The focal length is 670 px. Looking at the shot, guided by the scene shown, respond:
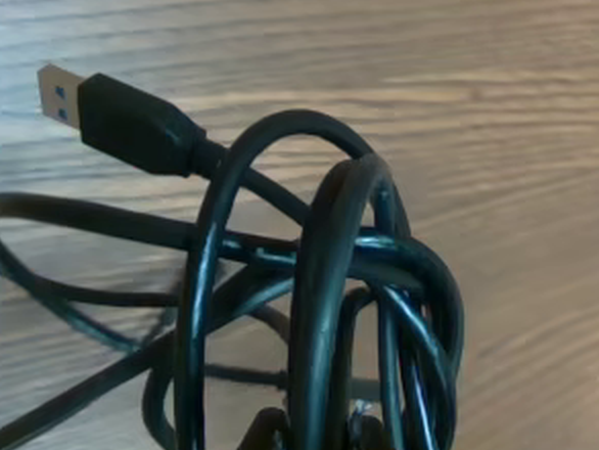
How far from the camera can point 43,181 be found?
275 millimetres

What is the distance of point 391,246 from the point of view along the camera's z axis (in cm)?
12.8

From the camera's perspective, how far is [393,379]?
5.71 inches

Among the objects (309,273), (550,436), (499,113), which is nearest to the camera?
(309,273)

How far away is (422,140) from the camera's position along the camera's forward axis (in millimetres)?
376

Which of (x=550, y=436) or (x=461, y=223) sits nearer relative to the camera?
(x=461, y=223)

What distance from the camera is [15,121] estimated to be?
270 millimetres

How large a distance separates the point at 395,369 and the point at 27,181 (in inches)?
7.44

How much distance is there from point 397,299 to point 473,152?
0.923ft

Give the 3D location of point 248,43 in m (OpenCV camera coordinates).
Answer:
(-0.024, -0.087, 0.320)

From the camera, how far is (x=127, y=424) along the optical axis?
11.60 inches

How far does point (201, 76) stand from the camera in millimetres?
308

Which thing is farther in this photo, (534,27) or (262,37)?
(534,27)

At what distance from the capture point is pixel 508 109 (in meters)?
0.410

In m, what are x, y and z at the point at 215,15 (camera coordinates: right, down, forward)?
(-0.039, -0.098, 0.311)

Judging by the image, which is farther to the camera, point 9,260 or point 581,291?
point 581,291

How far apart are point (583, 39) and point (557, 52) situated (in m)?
0.030

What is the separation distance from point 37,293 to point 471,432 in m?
0.264

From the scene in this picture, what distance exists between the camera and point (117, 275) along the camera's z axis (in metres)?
0.291

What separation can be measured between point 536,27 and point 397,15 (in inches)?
4.55

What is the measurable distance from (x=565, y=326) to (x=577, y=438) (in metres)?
0.080

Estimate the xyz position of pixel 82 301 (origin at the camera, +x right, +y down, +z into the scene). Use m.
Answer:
(-0.091, 0.032, 0.285)

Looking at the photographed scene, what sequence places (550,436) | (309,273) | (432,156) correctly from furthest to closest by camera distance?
(550,436), (432,156), (309,273)
